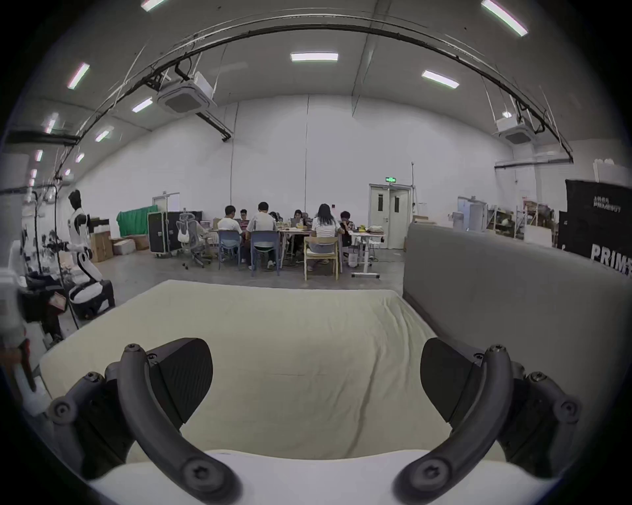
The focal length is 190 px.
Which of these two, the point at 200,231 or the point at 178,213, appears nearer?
the point at 200,231

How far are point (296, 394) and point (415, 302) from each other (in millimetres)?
884

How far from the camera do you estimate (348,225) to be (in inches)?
157.79

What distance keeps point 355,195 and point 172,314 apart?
5776 millimetres

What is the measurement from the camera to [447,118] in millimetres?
4907

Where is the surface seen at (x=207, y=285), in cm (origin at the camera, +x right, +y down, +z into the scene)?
(-88.9, 26.3, 135.7)

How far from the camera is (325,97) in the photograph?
198.71 inches

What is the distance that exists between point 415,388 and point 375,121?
7046 mm

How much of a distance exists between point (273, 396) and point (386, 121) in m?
7.345

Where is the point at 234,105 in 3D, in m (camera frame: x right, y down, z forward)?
(-2.991, -5.443, 5.092)

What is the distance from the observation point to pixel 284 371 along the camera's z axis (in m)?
0.582

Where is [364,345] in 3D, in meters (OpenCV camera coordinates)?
(0.210, 0.397, 0.731)

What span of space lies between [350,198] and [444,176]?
12.528 feet

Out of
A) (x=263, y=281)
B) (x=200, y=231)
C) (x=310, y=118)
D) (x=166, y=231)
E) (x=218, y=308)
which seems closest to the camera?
(x=218, y=308)

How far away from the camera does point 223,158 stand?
5.539 m

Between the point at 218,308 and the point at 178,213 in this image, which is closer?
the point at 218,308

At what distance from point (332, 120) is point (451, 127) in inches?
189.95

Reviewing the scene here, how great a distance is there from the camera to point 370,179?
5.640 m

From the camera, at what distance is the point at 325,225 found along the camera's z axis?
2939 mm

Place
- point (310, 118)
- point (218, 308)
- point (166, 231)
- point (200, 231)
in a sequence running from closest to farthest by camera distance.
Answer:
1. point (218, 308)
2. point (200, 231)
3. point (166, 231)
4. point (310, 118)

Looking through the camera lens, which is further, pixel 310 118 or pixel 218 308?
pixel 310 118

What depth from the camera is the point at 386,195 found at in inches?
229.44

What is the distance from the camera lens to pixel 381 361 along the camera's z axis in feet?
2.029
